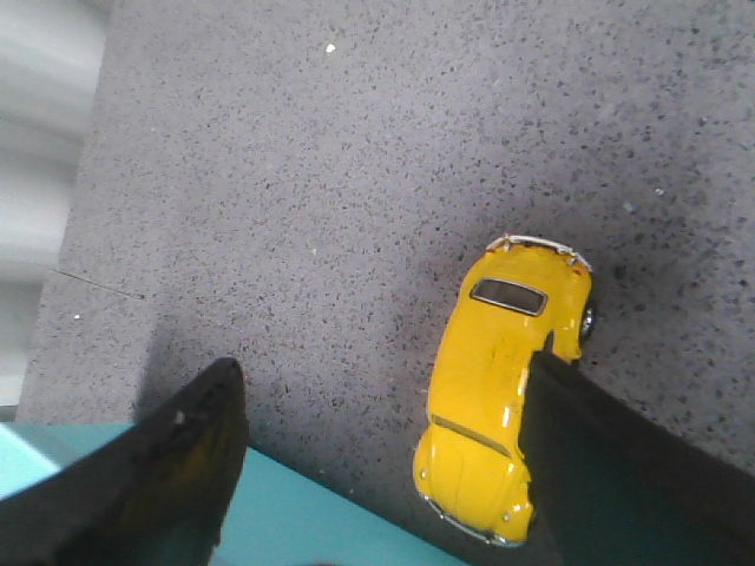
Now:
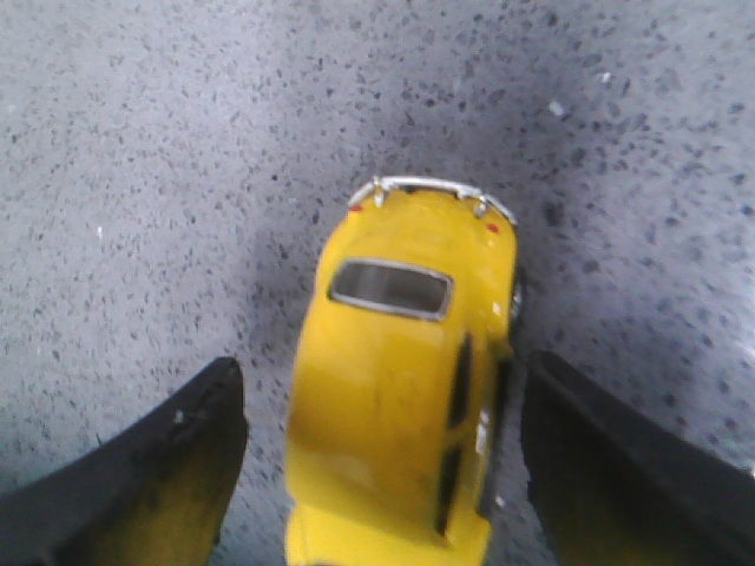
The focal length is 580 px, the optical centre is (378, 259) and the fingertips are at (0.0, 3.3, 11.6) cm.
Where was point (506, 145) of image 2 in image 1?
[593, 225]
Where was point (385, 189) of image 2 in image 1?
[511, 241]
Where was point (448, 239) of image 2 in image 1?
[548, 274]
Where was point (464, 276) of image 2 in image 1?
[554, 296]
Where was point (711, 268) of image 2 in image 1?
[718, 316]
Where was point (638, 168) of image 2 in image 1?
[676, 249]
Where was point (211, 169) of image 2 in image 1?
[396, 219]
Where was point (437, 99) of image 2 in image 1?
[551, 192]
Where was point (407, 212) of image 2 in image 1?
[523, 256]
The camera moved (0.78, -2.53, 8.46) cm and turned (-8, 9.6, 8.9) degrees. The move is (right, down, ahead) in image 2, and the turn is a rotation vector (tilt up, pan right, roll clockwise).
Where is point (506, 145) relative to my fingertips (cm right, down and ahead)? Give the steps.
Match in image 1: (593, 225)
Lens distortion: small
Corrected for the turn = (593, 225) rotated by (8, -9.6, -8.9) degrees = (478, 121)
Shift in x = 478 - 506 = -28 px
Pixels from centre = 478 - 378 = 100 px
Depth = (focal length * move right - pixels from centre * move ahead) / shift = (580 * 0.78 - 100 * 8.46) / (-28) = (452.4 - 846) / (-28) = -393.6 / (-28) = 14.1 cm
Right of the camera = (x - centre x) * depth / focal length = (506 - 378) * 14.1 / 580 = 3.1 cm
Down from the camera = (y - centre y) * depth / focal length = (145 - 259) * 14.1 / 580 = -2.8 cm
Offset = (right, down, depth) - fingertips = (3.1, -2.8, 14.1) - (0.0, 3.3, 11.6) = (3.1, -6.1, 2.5) cm
Between the fingers? no
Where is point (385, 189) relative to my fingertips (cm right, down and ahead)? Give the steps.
Match in image 1: (511, 241)
Lens distortion: small
Corrected for the turn = (511, 241) rotated by (8, -9.6, -8.9) degrees = (403, 148)
Shift in y = 148 - 189 = -41 px
Pixels from centre = 148 - 259 = -111 px
Depth = (focal length * move down - pixels from centre * move ahead) / shift = (580 * (-2.53) - (-111) * 8.46) / (-41) = (-1467.4 - (-939.06)) / (-41) = -528.34 / (-41) = 12.9 cm
Right of the camera = (x - centre x) * depth / focal length = (385 - 378) * 12.9 / 580 = 0.2 cm
Down from the camera = (y - centre y) * depth / focal length = (189 - 259) * 12.9 / 580 = -1.6 cm
Offset = (right, down, depth) - fingertips = (0.2, -1.6, 12.9) - (0.0, 3.3, 11.6) = (0.2, -4.9, 1.3) cm
Between the fingers? no
